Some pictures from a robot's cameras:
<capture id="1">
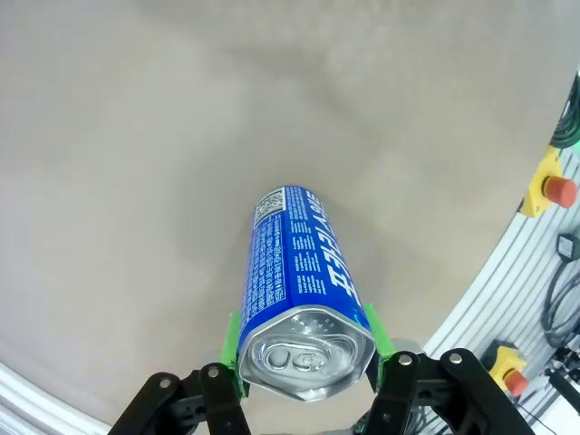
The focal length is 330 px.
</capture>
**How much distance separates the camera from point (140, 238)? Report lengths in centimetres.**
Approximately 22.9cm.

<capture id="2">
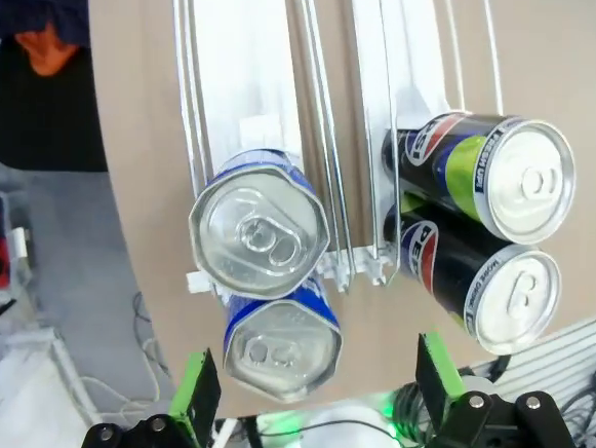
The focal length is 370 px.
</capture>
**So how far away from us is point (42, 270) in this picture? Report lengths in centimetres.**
Approximately 116.8cm.

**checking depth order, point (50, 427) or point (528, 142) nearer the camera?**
Point (528, 142).

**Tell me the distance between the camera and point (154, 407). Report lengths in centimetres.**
Approximately 134.1cm.

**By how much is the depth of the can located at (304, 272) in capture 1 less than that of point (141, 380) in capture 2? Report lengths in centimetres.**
117.5cm.

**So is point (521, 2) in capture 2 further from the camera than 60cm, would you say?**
No.

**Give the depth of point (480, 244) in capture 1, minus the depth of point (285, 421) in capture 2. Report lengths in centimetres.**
-22.5cm.

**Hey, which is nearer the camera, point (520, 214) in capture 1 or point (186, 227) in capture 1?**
Point (186, 227) in capture 1.

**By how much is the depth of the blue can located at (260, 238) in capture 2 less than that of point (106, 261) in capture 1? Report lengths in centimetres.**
9.2cm.

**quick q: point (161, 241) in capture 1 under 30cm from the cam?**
Yes.

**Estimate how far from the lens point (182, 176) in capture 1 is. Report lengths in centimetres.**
Approximately 21.8cm.

